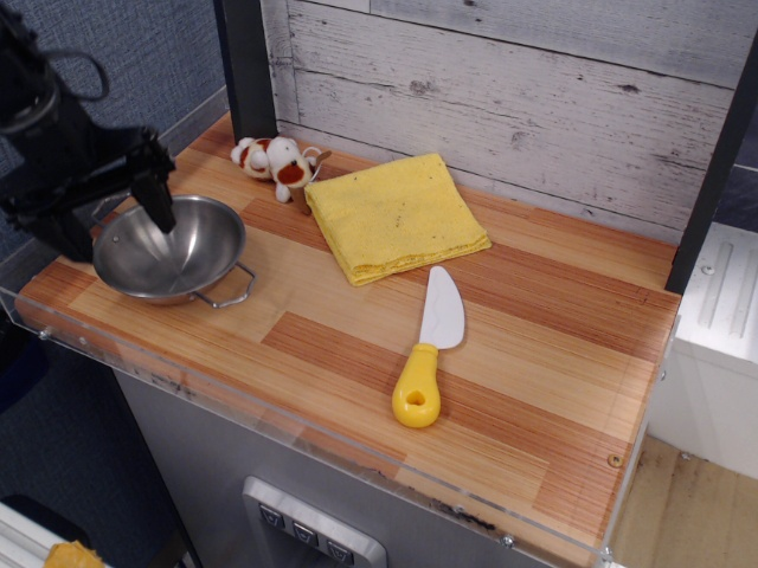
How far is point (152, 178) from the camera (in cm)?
40.7
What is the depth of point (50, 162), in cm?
38.1
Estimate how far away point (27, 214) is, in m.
0.405
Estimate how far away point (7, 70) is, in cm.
33.6
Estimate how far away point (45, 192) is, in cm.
41.7
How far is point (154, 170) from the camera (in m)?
0.414
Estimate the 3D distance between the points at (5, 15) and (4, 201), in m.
0.114
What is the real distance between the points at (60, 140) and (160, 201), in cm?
6.7
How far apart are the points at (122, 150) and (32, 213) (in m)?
0.064
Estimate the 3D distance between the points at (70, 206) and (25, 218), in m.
0.025
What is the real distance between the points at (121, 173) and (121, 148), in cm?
2.0
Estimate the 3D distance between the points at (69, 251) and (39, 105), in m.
0.103
